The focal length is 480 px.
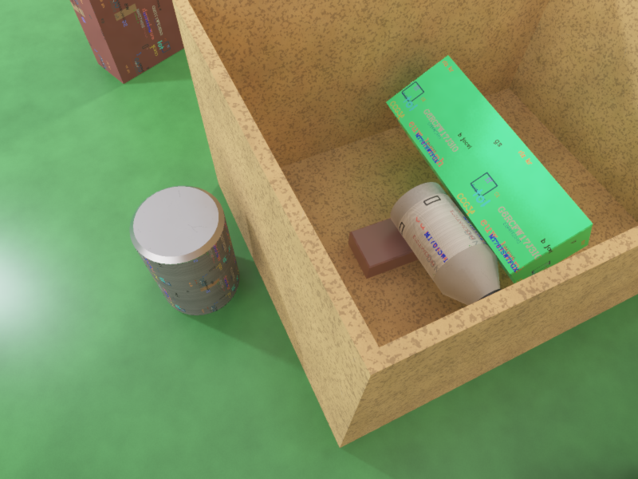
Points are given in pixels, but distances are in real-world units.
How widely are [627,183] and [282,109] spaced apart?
372mm

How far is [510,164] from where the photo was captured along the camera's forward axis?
40.8 centimetres

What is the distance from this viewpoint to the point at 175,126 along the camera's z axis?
1.886 ft

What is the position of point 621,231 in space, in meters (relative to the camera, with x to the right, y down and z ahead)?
(0.321, -0.008, 0.509)

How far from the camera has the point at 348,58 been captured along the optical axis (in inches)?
17.93

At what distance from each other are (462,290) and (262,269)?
176 mm

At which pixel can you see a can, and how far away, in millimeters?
[187, 248], 363 millimeters

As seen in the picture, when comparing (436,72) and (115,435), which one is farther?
(436,72)

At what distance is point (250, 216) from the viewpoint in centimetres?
38.7

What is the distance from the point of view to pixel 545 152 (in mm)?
564

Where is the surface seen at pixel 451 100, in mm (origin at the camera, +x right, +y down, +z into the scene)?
(123, -129, 445)

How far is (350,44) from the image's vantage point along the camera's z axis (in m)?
0.443

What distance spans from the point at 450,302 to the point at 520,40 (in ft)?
1.051

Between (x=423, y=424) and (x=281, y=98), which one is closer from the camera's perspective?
(x=423, y=424)

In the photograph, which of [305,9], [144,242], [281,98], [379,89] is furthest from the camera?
[379,89]

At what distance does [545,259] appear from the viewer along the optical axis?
0.396 m

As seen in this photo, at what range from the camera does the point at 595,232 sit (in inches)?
19.97

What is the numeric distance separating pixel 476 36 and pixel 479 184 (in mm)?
196

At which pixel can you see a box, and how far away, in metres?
(490,172), 0.413 metres

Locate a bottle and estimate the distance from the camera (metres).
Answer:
(446, 243), 0.402 metres
